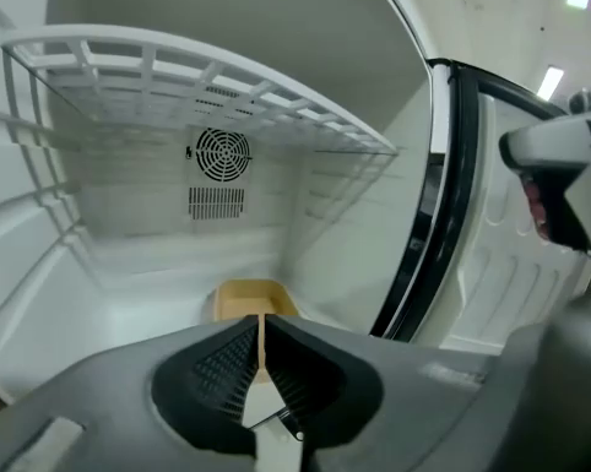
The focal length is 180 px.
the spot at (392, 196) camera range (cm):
25.0
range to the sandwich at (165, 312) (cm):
Not found
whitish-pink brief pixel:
No whitish-pink brief visible
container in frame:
Y
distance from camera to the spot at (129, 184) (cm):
16.5
